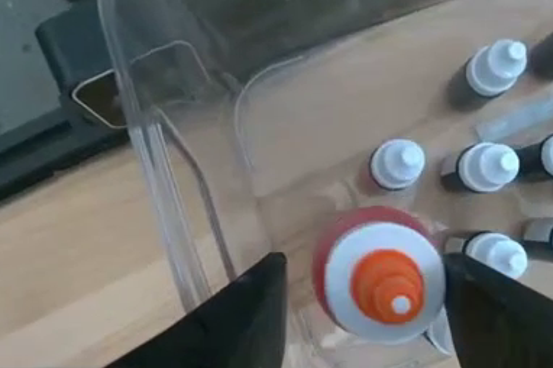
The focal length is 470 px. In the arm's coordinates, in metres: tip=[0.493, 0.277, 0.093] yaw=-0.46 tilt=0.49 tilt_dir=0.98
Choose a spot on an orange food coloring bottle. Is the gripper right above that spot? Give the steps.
Orange food coloring bottle: at (381, 283)
Spot straight below the gripper: (356, 277)
Error right in the image ≈ 0.003 m
Error up in the image ≈ -0.001 m
Image right, in the arm's axes = (cos(yaw), sin(yaw)) = (cos(-0.46), sin(-0.46)) = (0.896, -0.444)
Image up, in the arm's axes = (-sin(yaw), cos(yaw)) = (0.444, 0.896)
Move = error right × image right + error up × image up = 0.003 × (0.896, -0.444) + (-0.001) × (0.444, 0.896) = (0.002, -0.002) m
Goal = tip + move = (0.493, 0.277) + (0.002, -0.002) = (0.495, 0.275) m
Distance to move = √(0.002² + (-0.002)²) = 0.003 m
Lined up (within 0.02 m)? 0.003 < 0.02, so yes
